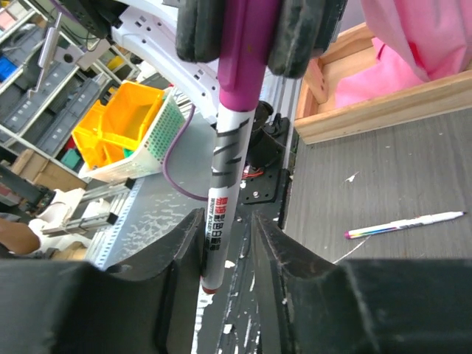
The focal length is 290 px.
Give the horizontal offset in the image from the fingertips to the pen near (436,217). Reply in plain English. The side offset from the fingertips to the pen near (436,217) works out to 236 mm to the right.
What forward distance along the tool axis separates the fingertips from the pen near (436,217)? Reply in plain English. The approach-axis offset between the TCP and the pen near (436,217) is 95 mm.
